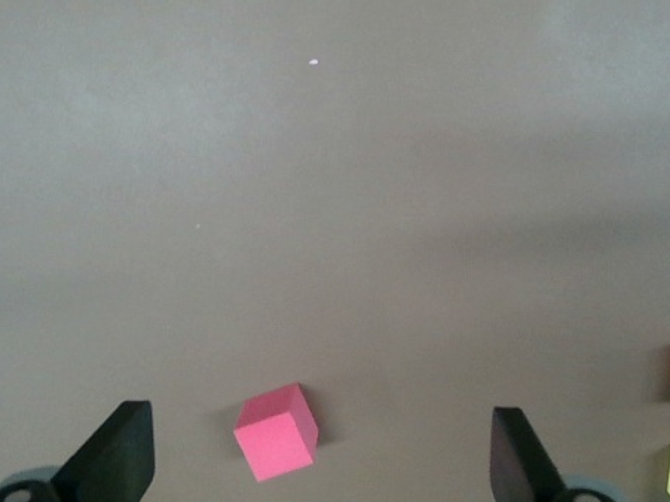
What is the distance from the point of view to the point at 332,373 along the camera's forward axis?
2.005 ft

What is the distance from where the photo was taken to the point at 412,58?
53.8 cm

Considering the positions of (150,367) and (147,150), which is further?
(150,367)

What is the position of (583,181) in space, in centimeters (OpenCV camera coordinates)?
(24.6, -6.9, 55.7)

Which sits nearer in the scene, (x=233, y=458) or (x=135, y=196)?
(x=135, y=196)

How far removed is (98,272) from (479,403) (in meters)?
0.417

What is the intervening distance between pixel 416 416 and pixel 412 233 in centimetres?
19.8

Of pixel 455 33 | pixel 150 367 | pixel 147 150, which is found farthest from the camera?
pixel 150 367

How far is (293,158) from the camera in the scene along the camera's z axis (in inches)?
22.18

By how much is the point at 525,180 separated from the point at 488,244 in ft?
0.240

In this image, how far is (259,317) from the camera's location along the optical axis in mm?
601

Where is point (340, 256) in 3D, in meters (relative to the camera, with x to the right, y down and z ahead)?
(0.006, 0.005, 0.583)

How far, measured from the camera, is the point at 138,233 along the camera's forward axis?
58.6cm

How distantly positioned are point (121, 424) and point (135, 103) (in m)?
0.478

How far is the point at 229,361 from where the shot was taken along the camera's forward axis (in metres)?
0.613

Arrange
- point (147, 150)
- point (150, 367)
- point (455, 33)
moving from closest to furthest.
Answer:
point (455, 33), point (147, 150), point (150, 367)

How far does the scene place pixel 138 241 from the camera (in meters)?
0.588

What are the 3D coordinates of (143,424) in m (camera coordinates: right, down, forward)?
(-0.049, 0.044, 0.150)

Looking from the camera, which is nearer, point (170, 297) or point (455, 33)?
point (455, 33)

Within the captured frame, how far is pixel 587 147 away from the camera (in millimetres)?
549

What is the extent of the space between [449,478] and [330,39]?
18.74 inches

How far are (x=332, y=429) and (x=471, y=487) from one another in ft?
0.545

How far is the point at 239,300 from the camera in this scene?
0.598 m
